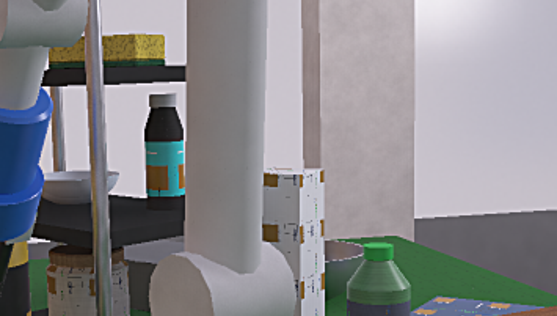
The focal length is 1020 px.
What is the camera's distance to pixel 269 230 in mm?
1109

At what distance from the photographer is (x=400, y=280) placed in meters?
1.041

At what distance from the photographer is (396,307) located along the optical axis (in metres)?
1.031

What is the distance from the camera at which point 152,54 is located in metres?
1.047

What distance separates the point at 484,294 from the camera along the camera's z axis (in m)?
1.424

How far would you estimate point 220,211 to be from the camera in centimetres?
54.8

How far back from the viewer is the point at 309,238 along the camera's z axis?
43.79 inches
